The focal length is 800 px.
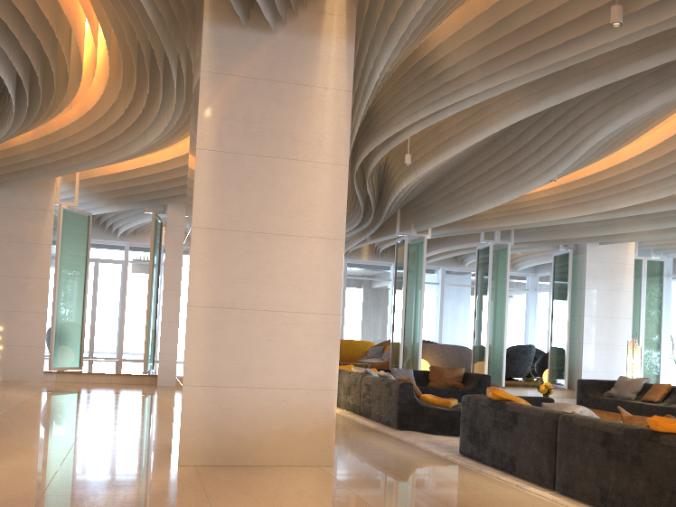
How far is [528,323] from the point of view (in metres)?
25.6

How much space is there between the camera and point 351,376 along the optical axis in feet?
37.8

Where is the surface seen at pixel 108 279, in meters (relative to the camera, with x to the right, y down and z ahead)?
(-6.43, 0.76, 22.90)

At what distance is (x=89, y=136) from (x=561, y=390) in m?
11.6

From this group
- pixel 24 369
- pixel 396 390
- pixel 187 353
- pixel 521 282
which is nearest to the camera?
pixel 187 353

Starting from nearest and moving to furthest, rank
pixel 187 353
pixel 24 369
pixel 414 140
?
1. pixel 187 353
2. pixel 414 140
3. pixel 24 369

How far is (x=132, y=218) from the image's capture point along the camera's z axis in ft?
61.9

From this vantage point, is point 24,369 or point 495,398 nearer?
point 495,398

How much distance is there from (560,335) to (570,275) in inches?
56.8

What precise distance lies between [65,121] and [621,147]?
790 centimetres

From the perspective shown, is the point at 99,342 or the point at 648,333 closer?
the point at 648,333

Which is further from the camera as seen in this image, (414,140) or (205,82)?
(414,140)

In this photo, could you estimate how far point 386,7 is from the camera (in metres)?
6.84

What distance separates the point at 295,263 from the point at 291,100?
4.38 feet

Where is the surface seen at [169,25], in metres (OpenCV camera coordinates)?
(-1.41, -1.91, 6.99)

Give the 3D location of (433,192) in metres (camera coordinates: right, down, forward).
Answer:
(1.81, -1.16, 15.24)

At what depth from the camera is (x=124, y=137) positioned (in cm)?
1133

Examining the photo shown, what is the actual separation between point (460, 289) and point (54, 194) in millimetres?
13590

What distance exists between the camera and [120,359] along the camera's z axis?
74.0 ft

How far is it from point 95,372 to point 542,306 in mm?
14818

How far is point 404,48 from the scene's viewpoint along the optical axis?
24.2 feet

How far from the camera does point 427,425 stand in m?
9.08

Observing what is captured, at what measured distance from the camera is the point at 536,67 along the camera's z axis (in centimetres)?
712
